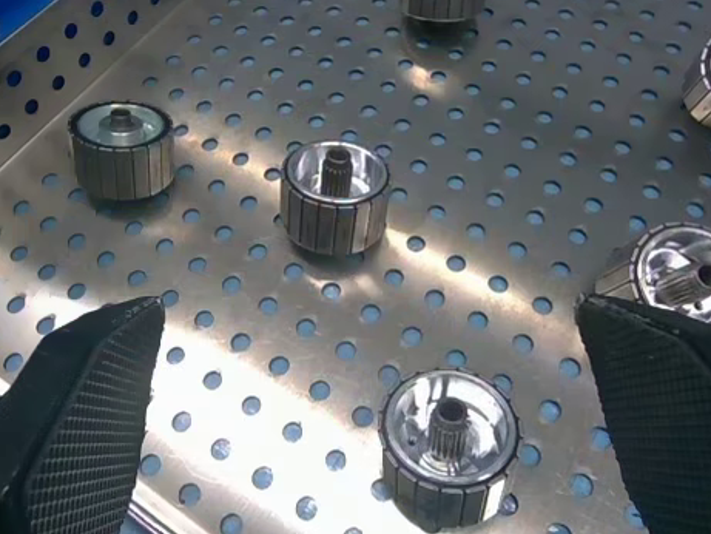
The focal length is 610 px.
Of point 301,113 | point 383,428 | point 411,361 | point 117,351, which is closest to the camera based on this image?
point 117,351

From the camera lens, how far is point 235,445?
19.8cm

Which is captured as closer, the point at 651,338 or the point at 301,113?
the point at 651,338

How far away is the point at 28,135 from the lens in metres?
0.249

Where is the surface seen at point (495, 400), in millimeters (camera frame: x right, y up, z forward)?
(39, -37, 178)

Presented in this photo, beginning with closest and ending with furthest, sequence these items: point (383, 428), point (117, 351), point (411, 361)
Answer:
point (117, 351), point (383, 428), point (411, 361)

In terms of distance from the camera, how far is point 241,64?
285mm

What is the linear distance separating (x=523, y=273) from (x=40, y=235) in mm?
187

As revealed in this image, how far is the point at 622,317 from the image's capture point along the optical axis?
0.310 ft

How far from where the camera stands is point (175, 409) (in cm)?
20.3

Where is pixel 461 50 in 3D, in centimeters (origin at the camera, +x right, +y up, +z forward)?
(5.0, 10.3, 29.3)

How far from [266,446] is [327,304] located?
56 millimetres

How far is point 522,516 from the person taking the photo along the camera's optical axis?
19.2cm

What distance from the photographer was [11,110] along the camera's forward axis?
0.776 feet

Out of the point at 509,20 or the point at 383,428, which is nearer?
the point at 383,428

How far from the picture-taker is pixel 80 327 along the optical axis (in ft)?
0.268

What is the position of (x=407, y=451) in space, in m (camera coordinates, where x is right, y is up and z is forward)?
(0.014, -0.050, 0.171)

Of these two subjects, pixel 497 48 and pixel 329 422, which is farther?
pixel 497 48

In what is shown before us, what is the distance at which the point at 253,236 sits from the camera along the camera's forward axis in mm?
240

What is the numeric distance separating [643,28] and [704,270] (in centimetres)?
14.8

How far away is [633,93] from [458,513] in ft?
0.669

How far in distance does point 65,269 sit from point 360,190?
0.116 meters

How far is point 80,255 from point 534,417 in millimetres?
174
